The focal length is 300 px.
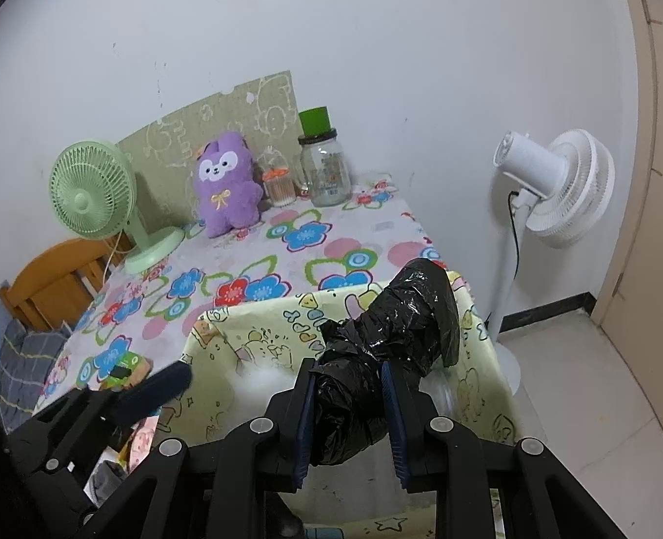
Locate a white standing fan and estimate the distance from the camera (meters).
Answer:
(555,187), 0.487 meters

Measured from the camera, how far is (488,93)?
1.821 ft

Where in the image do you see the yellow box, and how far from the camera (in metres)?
(474,373), 0.144 metres

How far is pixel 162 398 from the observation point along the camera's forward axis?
0.136 metres

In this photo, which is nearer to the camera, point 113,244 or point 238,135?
point 238,135

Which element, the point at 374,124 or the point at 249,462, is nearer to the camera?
the point at 249,462

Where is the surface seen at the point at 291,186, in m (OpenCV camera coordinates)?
(-0.086, -0.179, 0.630)

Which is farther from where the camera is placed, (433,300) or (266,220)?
(266,220)

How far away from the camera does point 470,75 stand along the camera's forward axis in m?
0.534

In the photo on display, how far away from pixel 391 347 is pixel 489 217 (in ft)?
2.544

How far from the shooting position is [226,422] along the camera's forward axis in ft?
0.644

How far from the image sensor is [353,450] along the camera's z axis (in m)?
0.103

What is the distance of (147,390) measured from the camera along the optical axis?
126 millimetres

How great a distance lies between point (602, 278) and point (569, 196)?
815 millimetres

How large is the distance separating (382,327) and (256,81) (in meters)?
0.634

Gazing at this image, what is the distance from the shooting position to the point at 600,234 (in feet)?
2.510

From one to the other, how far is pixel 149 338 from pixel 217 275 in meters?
0.150

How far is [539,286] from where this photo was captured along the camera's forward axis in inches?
35.61

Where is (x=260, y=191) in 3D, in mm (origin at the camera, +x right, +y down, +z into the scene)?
(-146, -161, 590)
